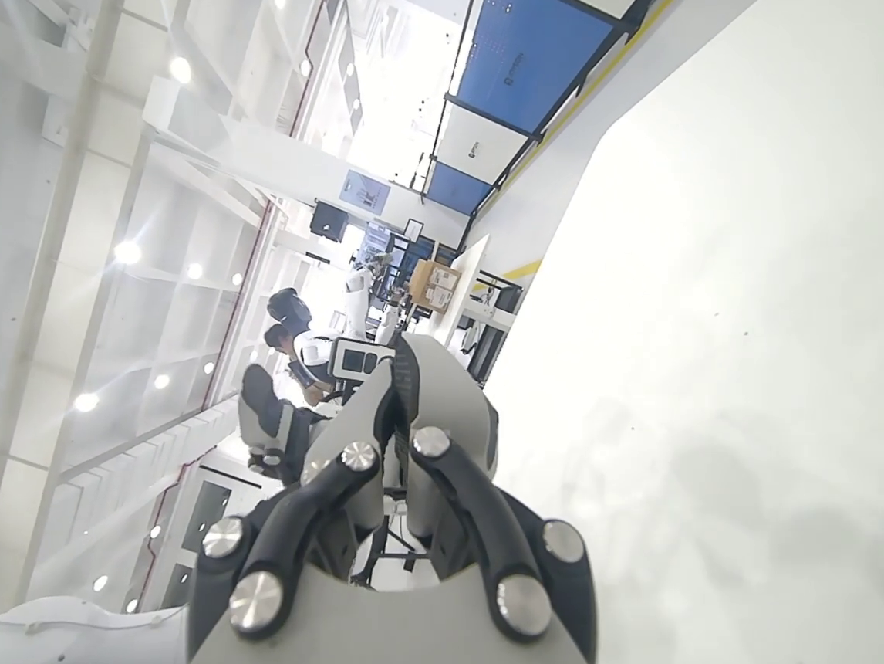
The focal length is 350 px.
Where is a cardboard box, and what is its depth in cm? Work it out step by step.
Location: (432, 282)
Edge pixels: (424, 306), (440, 264)
Span in pixels = √((440 − 424)² + (306 − 264)²) = 45 px
Real span ≈ 23.2 cm
Distance = focal length × real span / span in pixels = 350 × 23.2 / 45 = 180.4 cm
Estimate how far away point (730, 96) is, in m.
0.295
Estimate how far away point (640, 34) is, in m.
2.017
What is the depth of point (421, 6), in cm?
473.2
